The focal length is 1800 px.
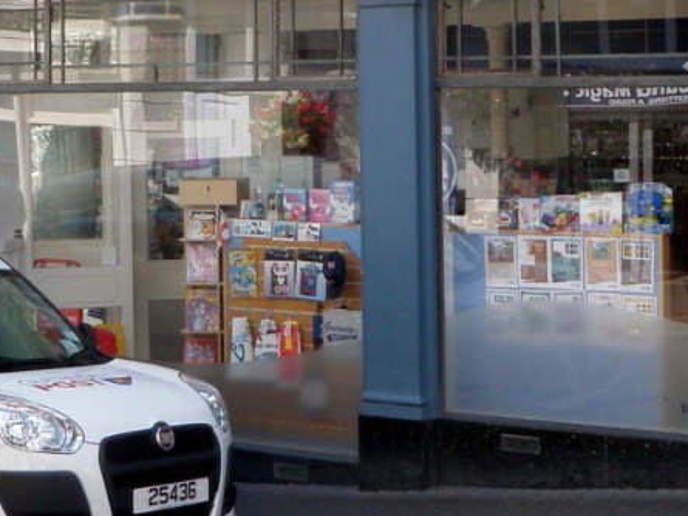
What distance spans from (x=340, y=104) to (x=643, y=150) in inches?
89.8

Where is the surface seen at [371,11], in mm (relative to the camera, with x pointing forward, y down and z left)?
(12202, -1679, -189)

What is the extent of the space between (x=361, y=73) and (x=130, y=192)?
2506 millimetres

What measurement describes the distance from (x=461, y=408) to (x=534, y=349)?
67 centimetres

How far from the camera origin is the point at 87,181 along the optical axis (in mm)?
14124

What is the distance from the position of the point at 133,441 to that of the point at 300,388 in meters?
4.18

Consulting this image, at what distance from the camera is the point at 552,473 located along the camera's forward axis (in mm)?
11821

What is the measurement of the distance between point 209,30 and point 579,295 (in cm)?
342

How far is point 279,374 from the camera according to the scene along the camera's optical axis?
1321 cm

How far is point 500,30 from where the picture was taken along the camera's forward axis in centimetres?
1197

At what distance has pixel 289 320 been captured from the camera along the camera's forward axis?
43.3 ft

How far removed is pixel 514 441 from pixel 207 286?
2876mm

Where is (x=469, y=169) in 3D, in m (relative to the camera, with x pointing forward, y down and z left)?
(12.16, -0.60, -0.85)

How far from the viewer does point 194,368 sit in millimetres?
13709

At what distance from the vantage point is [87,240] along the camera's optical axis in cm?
1428

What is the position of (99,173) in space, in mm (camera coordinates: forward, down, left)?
(14030, -659, 1912)

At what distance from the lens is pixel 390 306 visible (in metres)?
12.3

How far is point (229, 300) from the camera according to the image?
1347 centimetres
